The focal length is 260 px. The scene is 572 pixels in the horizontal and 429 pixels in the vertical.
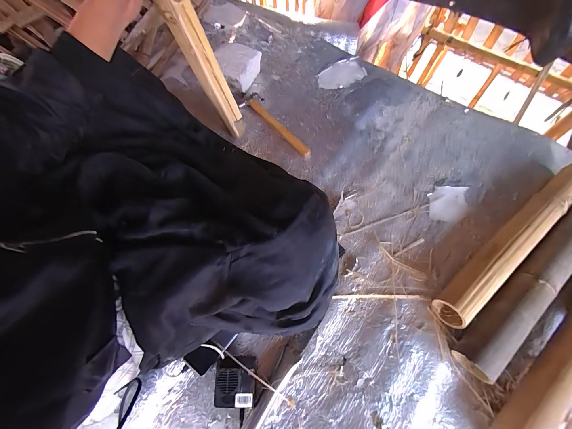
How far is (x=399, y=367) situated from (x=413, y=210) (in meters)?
0.35

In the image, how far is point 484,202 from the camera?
639mm

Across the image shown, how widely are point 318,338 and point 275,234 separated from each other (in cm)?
28.6

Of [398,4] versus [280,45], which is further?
[398,4]

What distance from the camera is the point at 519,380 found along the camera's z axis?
490mm

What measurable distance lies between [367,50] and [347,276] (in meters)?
1.19

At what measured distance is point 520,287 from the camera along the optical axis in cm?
50.8

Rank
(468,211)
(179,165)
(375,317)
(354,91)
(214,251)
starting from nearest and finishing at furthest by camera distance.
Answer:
(214,251)
(179,165)
(375,317)
(468,211)
(354,91)

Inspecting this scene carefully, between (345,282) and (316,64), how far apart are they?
704 mm

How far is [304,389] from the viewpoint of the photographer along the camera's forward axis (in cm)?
48.7

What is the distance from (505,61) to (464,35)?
0.675 ft

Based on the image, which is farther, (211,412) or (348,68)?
(348,68)

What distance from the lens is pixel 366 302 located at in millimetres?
554

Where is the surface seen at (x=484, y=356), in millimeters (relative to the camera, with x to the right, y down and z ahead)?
(346, 247, 448)

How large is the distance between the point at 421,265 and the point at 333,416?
0.35 metres

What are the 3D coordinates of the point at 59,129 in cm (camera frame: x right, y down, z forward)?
(-34.3, -12.8, 39.0)

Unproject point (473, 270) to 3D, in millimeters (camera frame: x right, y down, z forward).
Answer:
(373, 110, 512)

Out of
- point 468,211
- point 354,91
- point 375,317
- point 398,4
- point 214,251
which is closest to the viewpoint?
point 214,251

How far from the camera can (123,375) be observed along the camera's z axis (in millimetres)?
420

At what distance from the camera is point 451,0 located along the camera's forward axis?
3.243 feet

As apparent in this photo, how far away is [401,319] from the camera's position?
529 mm

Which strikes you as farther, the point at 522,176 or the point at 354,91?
the point at 354,91

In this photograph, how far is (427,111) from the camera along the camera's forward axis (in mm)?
762
